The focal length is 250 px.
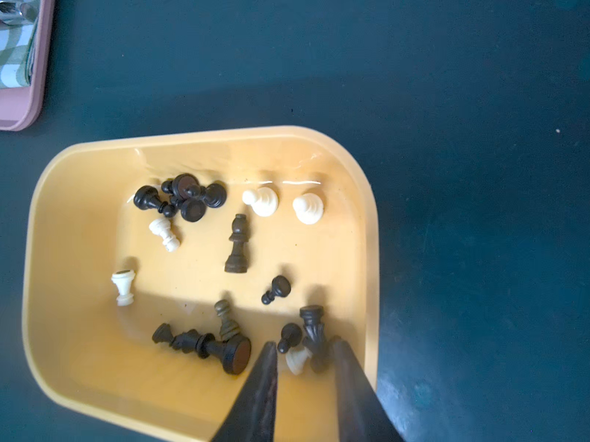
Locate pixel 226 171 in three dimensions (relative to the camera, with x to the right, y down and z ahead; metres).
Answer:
(-0.056, -0.038, 0.206)

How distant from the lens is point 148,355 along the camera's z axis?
0.673 feet

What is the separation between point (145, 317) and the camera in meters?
0.227

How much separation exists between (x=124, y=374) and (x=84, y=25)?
0.342m

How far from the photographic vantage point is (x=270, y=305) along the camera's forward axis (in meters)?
0.198

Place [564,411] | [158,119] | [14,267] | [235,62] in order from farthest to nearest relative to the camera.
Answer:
1. [14,267]
2. [158,119]
3. [235,62]
4. [564,411]

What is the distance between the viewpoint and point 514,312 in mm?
157

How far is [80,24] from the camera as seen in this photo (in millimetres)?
279

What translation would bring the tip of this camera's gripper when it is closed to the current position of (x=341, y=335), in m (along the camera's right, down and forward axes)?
(0.033, 0.028, 0.086)

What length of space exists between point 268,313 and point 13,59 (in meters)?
0.374

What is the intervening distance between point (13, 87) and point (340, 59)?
14.84 inches

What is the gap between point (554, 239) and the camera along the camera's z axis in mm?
153

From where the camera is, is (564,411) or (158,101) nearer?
(564,411)

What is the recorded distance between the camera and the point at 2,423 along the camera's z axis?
28.5 cm

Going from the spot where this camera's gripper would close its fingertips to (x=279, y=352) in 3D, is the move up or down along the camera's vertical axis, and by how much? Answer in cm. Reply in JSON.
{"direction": "down", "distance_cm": 4.4}

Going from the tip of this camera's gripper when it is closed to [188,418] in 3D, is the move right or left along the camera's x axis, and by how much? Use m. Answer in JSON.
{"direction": "left", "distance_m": 0.064}

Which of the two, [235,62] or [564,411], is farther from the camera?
[235,62]

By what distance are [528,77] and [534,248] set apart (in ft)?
0.342

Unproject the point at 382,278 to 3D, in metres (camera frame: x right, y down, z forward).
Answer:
(0.063, 0.038, 0.180)

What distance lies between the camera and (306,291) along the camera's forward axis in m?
0.191

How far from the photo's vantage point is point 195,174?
0.700ft

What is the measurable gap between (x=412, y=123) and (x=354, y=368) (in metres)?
0.162

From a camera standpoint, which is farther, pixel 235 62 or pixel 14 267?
pixel 14 267

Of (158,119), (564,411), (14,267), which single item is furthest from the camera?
(14,267)

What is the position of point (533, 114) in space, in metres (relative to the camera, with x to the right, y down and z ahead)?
(0.154, -0.064, 0.158)

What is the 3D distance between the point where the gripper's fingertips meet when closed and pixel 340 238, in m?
0.103

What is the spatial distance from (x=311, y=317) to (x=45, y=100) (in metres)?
0.375
